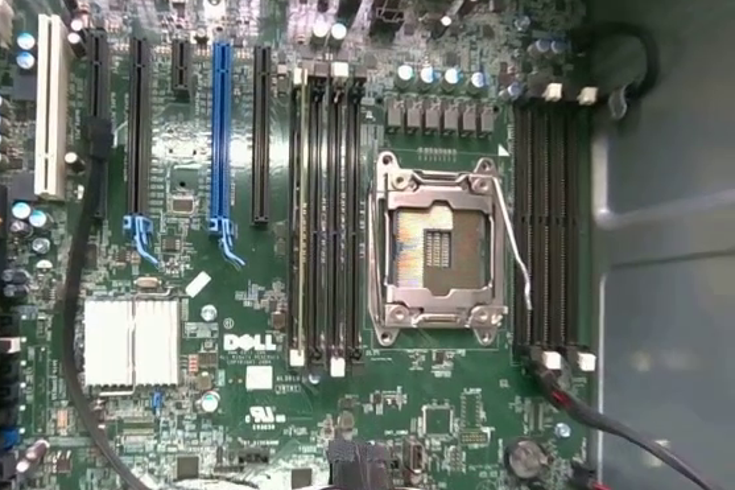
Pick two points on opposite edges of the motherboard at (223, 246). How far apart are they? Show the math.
Physical size ~ 30.7 cm
Edges: (9, 251), (586, 238)
Size in the image = sqrt((586 - 9)**2 + (251 - 238)**2) = 577 px
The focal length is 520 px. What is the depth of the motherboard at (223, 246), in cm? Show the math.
Distance from the camera = focal length * physical size / size in the image = 520 * 30.7 / 577 = 27.7 cm
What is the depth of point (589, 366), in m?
0.272
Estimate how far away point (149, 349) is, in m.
0.252
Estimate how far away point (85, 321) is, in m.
0.251
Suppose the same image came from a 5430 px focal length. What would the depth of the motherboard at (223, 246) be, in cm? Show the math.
Distance from the camera = focal length * physical size / size in the image = 5430 * 30.7 / 577 = 288.9 cm
